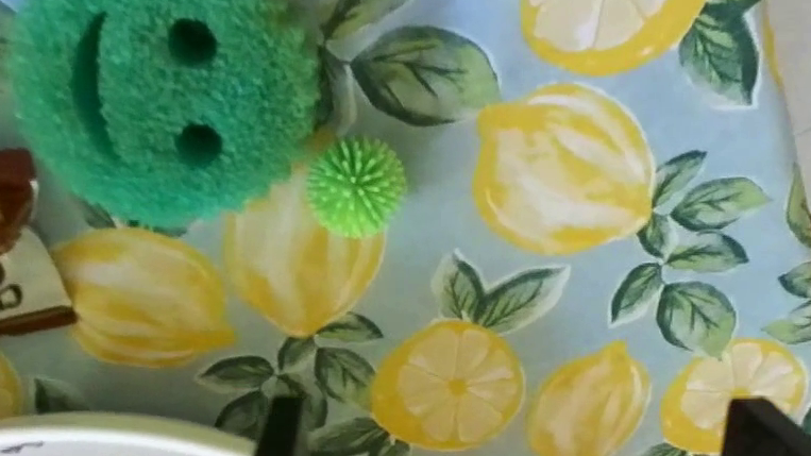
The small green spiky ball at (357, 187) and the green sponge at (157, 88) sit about 7.6 centimetres from each other.
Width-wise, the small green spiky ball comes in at 3.8 centimetres.
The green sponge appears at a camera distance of 25.1 centimetres.
